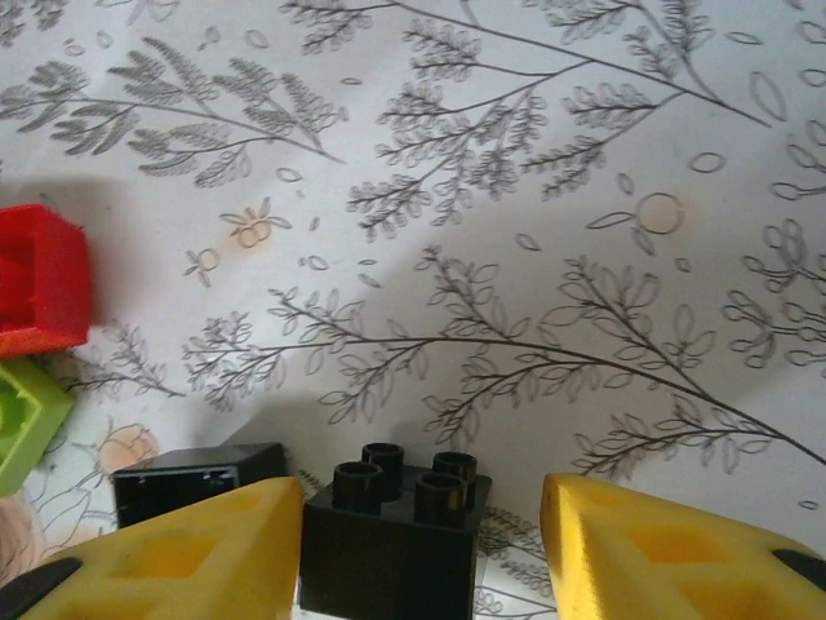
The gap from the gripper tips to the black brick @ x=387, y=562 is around 0.5in.
